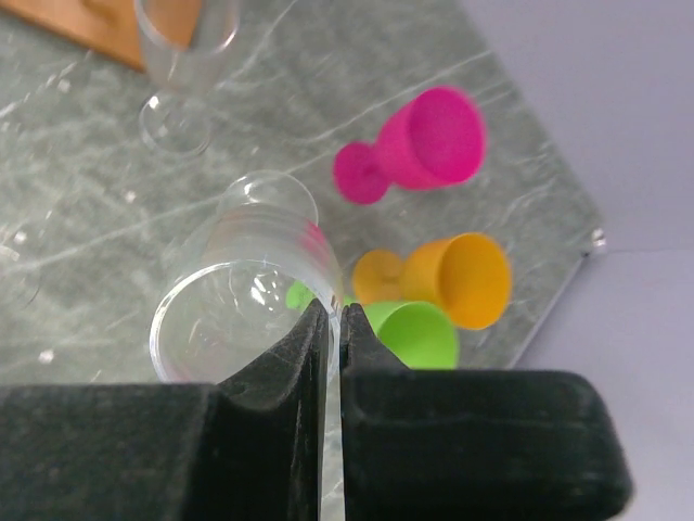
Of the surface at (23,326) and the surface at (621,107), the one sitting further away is the surface at (621,107).
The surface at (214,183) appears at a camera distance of 43.6 cm.
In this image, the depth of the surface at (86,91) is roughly 39.0 cm.
